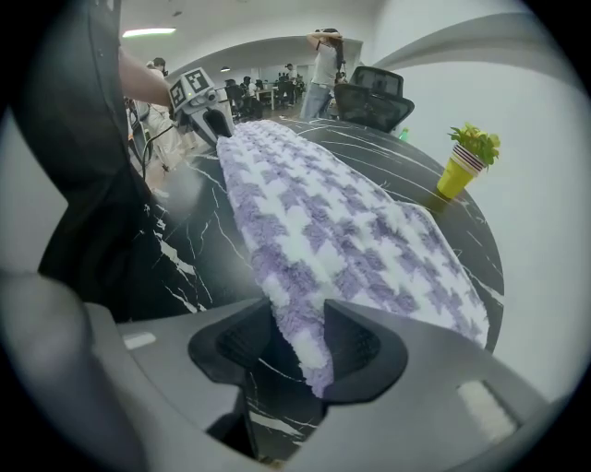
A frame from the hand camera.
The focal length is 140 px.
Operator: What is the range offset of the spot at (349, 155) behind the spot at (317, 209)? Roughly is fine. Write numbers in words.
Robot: eleven centimetres
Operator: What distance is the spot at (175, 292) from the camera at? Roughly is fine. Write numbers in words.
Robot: eleven centimetres
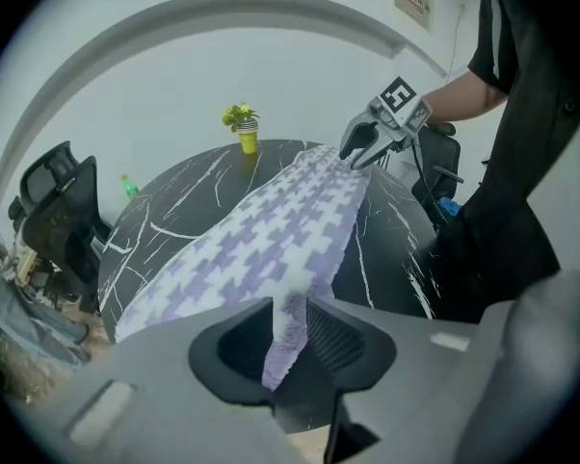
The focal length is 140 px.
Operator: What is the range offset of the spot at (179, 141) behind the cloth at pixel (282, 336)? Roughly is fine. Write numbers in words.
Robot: forty-eight centimetres
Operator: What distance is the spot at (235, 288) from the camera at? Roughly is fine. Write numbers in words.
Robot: sixteen centimetres
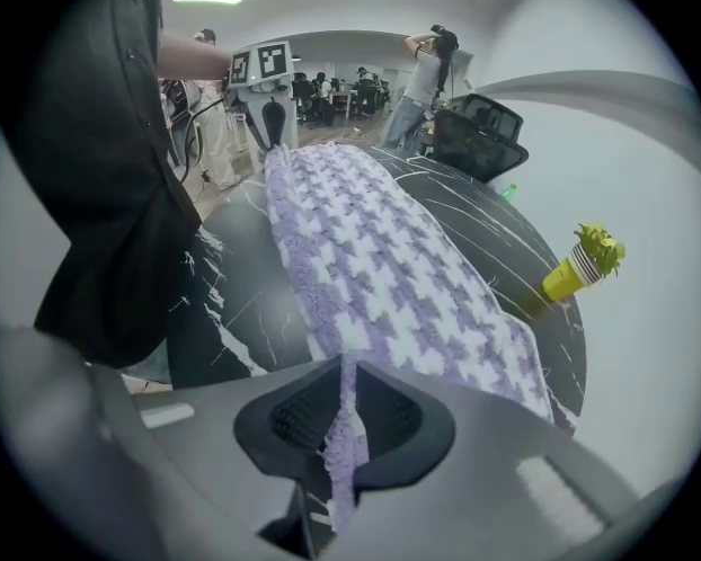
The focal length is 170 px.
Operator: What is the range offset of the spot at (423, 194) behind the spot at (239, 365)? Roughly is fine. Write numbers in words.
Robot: seventeen centimetres
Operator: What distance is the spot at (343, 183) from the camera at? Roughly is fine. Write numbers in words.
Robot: twenty-eight centimetres
